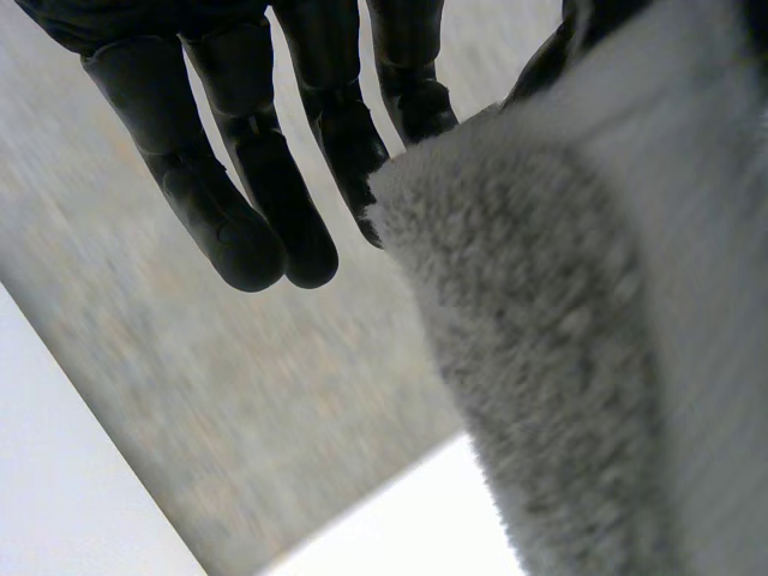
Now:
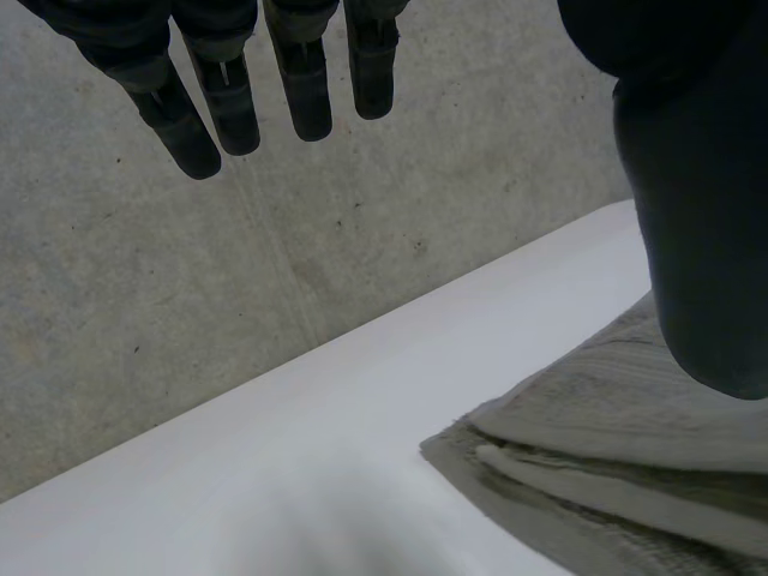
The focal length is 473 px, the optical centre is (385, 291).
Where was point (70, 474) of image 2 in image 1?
[373, 501]
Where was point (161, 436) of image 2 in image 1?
[438, 465]
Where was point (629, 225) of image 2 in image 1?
out of view
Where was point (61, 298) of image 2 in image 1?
[342, 359]
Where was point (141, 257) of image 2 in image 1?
[393, 315]
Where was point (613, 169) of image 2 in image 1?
out of view
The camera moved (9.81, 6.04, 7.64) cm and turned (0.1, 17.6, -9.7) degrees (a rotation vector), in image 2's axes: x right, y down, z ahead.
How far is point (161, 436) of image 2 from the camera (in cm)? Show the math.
In image 1: (438, 465)
Lens distortion: small
Corrected for the turn = (438, 465) rotated by (-0.1, -17.6, 9.7) degrees = (261, 464)
Shift in x = 261 - 161 = 100 px
Pixels from centre = 261 - 385 = -124 px
Depth = (focal length · move right - pixels from centre · move ahead) / shift = (473 · 9.81 - (-124) · 7.64) / 100 = (4640.13 - (-947.36)) / 100 = 5587.49 / 100 = 55.9 cm
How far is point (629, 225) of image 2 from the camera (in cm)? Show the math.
In image 1: out of view, so can't triangulate
Estimated depth ≈ 69.9 cm
